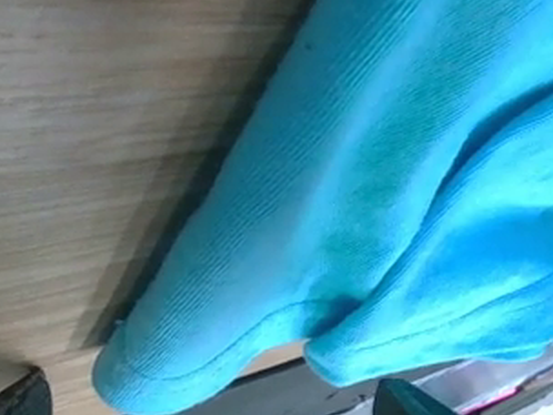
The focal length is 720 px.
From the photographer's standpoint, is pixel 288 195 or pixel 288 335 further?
pixel 288 335

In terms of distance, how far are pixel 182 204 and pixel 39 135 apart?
34mm

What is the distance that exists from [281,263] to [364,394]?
0.788 feet

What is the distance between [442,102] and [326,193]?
0.069ft

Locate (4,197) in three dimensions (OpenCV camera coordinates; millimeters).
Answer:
(-33, -1, 85)

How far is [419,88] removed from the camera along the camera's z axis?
0.094 m

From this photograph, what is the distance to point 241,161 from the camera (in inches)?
3.87

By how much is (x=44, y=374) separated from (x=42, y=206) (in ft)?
0.199

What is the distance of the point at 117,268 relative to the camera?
0.116 meters

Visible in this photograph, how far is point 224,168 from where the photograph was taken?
10.2 cm

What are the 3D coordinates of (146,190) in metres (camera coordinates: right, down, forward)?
(-0.018, -0.002, 0.099)

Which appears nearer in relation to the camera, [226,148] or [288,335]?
[226,148]

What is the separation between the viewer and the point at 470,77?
95 mm

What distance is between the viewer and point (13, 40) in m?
0.066

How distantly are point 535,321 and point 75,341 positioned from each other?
0.375 ft

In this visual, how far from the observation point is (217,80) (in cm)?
8.6

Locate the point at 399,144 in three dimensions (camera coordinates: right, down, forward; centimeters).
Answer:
(1.7, -0.9, 10.5)

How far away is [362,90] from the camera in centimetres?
8.7

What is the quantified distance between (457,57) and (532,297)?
0.103 m

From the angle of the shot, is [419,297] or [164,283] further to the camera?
[419,297]

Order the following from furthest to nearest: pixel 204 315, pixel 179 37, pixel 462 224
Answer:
pixel 462 224
pixel 204 315
pixel 179 37

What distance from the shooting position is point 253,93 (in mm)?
93

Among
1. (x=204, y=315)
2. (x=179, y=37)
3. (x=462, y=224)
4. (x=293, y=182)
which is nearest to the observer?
(x=179, y=37)
